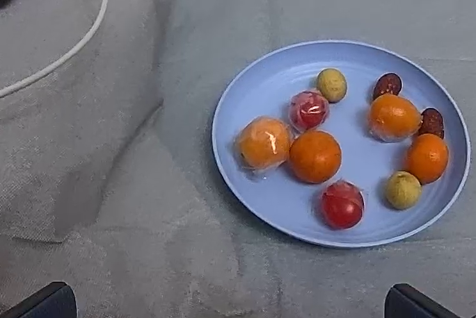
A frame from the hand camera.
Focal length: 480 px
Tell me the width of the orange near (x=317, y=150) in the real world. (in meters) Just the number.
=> 0.039
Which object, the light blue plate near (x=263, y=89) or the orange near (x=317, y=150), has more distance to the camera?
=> light blue plate
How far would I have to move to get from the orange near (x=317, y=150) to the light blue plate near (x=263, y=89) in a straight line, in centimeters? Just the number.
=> 8.8
